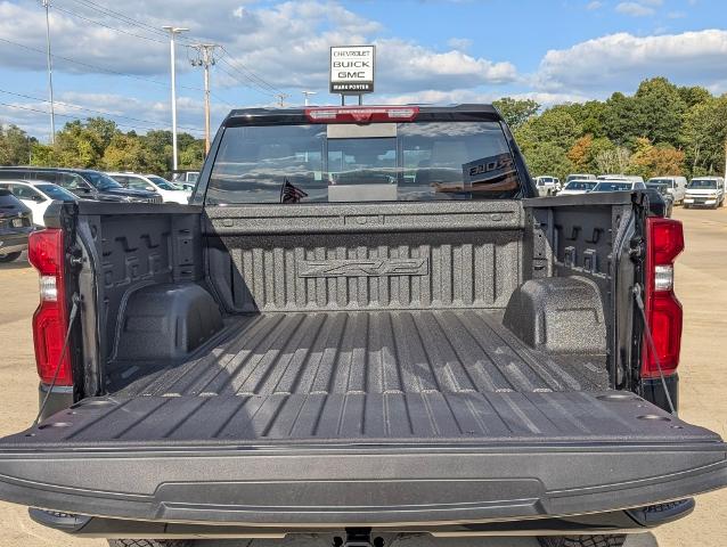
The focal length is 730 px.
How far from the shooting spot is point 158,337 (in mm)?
3252

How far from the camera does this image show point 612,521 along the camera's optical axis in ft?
7.42

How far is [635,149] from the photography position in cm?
7856

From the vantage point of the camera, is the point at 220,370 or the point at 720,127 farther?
the point at 720,127

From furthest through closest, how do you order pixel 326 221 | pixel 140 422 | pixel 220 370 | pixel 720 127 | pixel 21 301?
pixel 720 127 > pixel 21 301 > pixel 326 221 > pixel 220 370 > pixel 140 422

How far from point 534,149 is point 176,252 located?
76308 mm

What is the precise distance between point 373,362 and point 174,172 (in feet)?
93.7

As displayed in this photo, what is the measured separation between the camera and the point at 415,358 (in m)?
3.37

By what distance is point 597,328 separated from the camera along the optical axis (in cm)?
315

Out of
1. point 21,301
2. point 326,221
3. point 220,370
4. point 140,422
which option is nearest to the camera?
point 140,422

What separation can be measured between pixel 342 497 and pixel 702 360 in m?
6.14

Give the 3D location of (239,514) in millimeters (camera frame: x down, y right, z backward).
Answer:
(690, -354, -2090)

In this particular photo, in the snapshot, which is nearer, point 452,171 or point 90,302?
point 90,302

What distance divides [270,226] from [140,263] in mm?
902

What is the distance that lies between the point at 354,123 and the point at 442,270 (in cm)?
104

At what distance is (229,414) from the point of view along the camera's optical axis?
2.57m

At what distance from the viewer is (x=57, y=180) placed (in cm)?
2130

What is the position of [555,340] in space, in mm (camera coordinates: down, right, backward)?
(296, 852, -3240)

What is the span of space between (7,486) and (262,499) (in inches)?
30.2

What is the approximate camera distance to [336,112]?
14.3 ft

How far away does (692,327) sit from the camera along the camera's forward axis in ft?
29.0

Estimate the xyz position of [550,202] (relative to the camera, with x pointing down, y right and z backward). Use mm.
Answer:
(-363, 955, -3719)

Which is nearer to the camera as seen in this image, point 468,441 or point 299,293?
point 468,441
